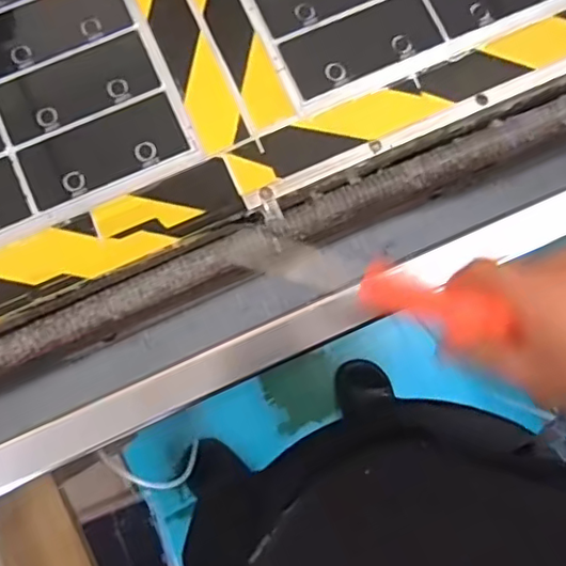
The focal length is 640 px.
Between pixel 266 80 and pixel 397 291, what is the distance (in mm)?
258

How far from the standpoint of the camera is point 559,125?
557 millimetres

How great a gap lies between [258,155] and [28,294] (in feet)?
0.70

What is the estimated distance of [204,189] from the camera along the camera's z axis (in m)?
0.60

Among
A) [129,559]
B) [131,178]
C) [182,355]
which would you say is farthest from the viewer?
[129,559]

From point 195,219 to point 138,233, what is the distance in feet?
0.15

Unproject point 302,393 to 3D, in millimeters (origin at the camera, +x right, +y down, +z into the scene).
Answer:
(37, 220, 1319)

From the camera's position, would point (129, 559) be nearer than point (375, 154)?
No

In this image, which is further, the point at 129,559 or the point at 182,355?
the point at 129,559

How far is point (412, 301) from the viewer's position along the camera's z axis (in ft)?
1.12

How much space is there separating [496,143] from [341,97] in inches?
5.65

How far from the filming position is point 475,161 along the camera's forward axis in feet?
1.81

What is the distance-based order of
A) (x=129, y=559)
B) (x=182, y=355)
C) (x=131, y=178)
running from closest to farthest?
(x=131, y=178)
(x=182, y=355)
(x=129, y=559)

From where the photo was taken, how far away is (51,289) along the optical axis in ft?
1.60

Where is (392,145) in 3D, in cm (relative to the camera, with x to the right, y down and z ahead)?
(8.9, -11.4, 52.3)

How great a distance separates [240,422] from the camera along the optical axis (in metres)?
1.31

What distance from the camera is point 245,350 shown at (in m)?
0.78

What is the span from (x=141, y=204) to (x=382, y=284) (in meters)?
0.23

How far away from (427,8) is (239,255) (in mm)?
268

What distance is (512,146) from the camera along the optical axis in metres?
0.56

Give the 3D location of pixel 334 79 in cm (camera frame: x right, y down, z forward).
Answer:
(4.2, -17.2, 52.7)

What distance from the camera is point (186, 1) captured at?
0.53 meters
